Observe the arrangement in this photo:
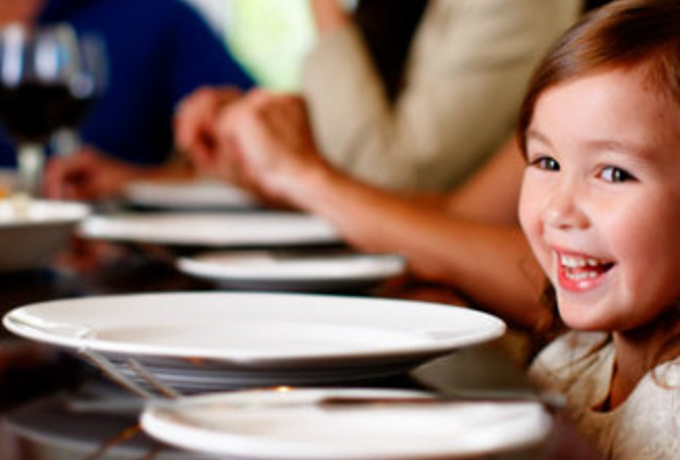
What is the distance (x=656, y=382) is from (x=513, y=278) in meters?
0.60

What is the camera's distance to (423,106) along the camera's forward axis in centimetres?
228

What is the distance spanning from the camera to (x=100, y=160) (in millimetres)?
2460

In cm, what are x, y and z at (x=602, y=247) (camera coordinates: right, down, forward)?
(19, 1, 104)

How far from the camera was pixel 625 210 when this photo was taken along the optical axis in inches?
40.7

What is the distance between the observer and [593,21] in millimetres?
1101

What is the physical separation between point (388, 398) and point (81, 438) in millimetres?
150

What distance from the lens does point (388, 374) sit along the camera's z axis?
81cm

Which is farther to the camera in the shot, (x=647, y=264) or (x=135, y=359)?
(x=647, y=264)

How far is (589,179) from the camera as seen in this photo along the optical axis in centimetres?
107

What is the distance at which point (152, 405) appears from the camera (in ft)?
2.03

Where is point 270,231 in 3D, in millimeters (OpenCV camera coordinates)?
(-80, 1, 1630)

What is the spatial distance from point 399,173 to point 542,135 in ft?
3.75

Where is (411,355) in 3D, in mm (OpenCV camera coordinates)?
(38, 67, 764)

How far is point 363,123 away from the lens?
2240 mm

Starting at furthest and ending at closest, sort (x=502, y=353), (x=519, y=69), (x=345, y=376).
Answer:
(x=519, y=69), (x=502, y=353), (x=345, y=376)

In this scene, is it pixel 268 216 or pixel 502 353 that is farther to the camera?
pixel 268 216

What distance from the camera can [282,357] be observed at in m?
0.74

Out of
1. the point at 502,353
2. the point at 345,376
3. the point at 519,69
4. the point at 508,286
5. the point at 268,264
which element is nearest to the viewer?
the point at 345,376

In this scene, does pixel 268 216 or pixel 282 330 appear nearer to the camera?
pixel 282 330

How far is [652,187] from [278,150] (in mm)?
763

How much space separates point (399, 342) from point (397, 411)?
16cm

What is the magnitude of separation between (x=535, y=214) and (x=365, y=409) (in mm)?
470
